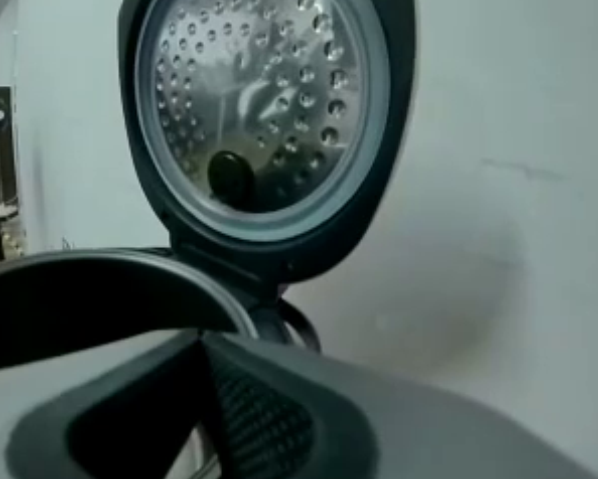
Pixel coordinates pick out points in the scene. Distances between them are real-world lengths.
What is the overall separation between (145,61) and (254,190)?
16.3cm

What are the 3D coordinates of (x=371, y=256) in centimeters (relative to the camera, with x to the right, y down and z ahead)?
(8.8, 2.1, 38.4)

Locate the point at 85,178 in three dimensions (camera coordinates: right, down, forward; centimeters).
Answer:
(-61.6, -16.7, 72.6)

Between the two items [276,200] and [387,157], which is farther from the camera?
[276,200]

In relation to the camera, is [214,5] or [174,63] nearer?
[214,5]

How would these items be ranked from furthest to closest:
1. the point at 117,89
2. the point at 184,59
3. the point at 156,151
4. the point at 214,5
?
the point at 117,89 > the point at 156,151 > the point at 184,59 > the point at 214,5

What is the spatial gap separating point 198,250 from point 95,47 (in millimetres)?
719

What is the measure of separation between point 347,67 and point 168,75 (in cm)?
16.3

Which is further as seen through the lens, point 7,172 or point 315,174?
point 7,172

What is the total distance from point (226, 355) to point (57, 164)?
3.789ft

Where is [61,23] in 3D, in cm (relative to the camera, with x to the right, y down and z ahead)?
(-75.8, -72.3, 63.9)

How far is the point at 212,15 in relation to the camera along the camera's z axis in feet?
0.593

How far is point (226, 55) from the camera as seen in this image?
193mm

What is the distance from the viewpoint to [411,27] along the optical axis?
128 mm

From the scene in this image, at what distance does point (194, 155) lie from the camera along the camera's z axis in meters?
0.247

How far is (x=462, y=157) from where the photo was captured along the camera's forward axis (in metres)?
0.307

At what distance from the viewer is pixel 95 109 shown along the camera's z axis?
62.2 cm

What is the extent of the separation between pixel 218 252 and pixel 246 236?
3.4 centimetres

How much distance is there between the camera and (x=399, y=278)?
0.374 meters

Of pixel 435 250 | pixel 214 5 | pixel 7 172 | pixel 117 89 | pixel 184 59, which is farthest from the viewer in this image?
pixel 7 172

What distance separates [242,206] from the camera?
0.242 metres

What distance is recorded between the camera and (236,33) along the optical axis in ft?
0.594

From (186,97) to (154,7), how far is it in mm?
88
